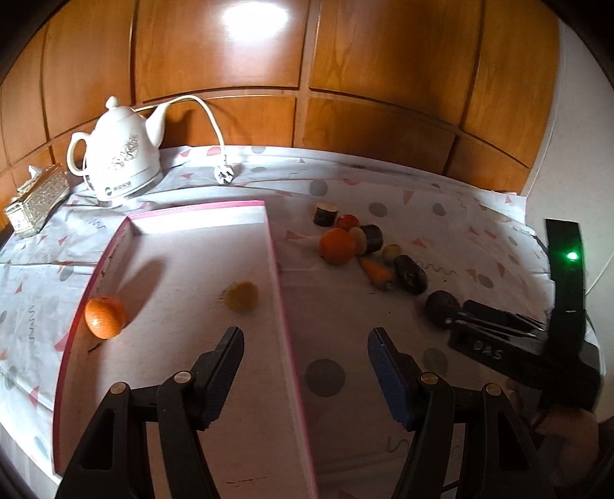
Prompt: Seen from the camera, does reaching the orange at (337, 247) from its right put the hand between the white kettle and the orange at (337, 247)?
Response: no

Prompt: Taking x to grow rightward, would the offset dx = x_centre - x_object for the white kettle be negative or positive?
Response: positive

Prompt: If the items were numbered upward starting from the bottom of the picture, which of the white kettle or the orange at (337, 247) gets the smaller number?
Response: the orange

